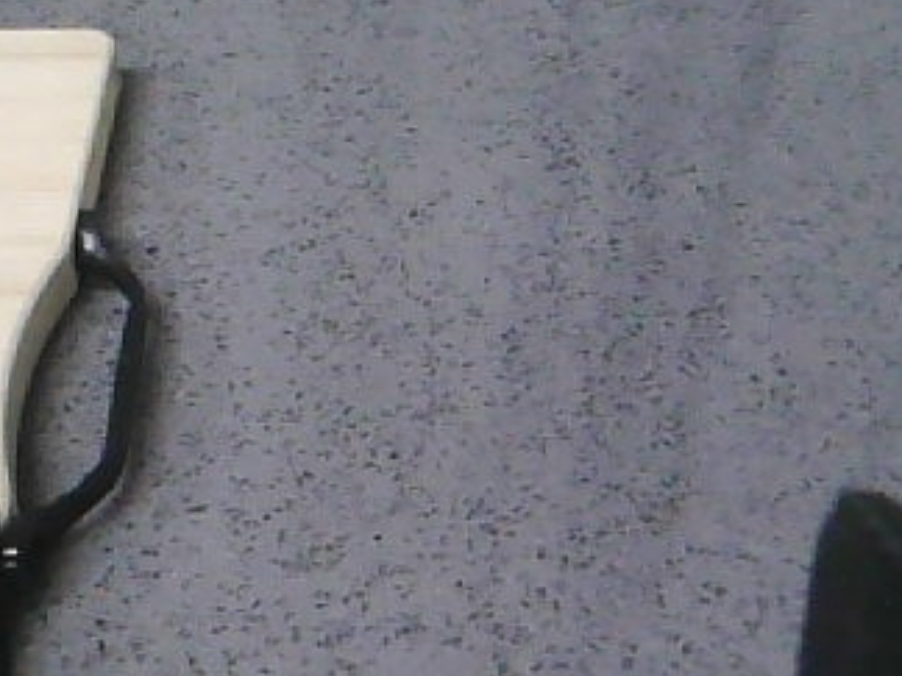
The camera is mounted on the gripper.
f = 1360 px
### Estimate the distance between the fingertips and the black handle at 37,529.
About 19.7 centimetres

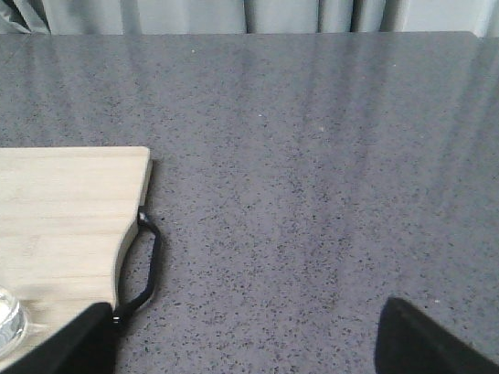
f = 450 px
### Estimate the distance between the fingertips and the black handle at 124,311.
About 19.7 centimetres

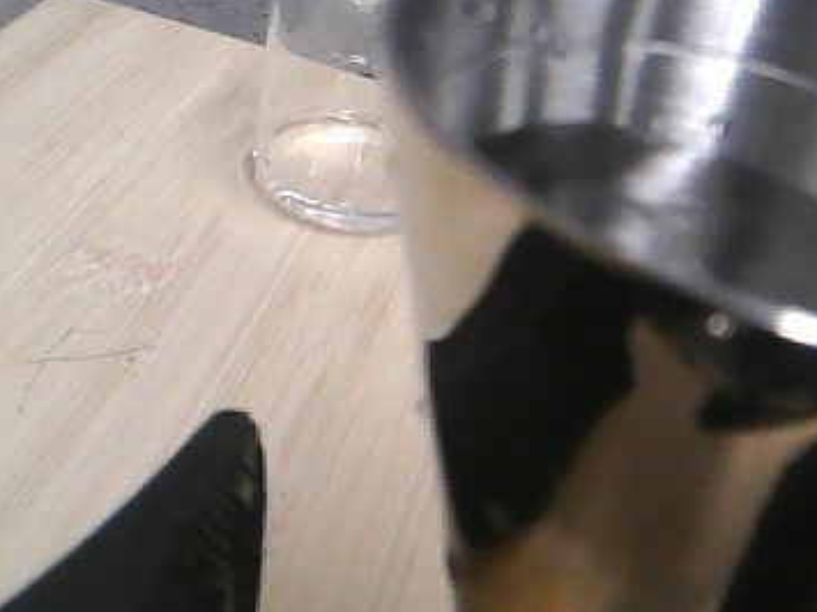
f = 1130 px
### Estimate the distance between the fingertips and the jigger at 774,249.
About 4.6 centimetres

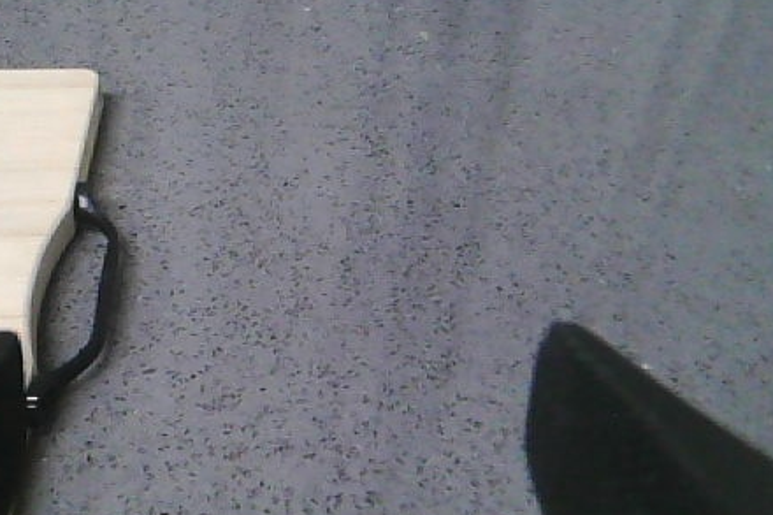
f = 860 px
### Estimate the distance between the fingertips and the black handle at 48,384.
About 20.0 centimetres

